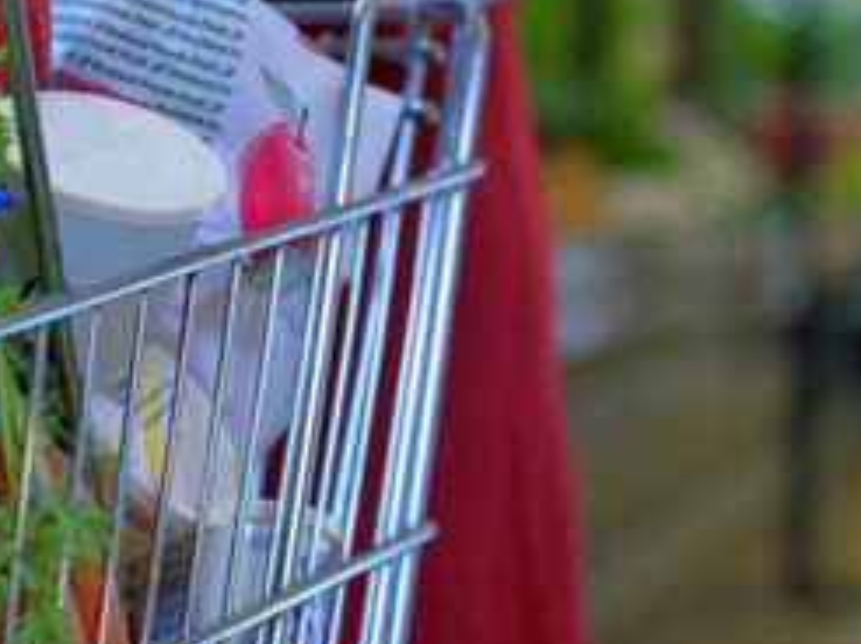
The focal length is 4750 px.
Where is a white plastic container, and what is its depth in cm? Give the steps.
Pixel: (120, 204)
Edges: (117, 99), (120, 379)
Size in pixels = sqrt((120 - 117)^2 + (379 - 99)^2) = 280 px
Real size: about 10.7 cm
Depth = focal length * real size / size in pixels = 4750 * 10.7 / 280 = 181.5 cm
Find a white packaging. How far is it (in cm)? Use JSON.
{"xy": [225, 110], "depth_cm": 194.6}
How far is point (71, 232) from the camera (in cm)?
181.0
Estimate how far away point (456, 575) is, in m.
2.353
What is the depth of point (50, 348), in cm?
177.3
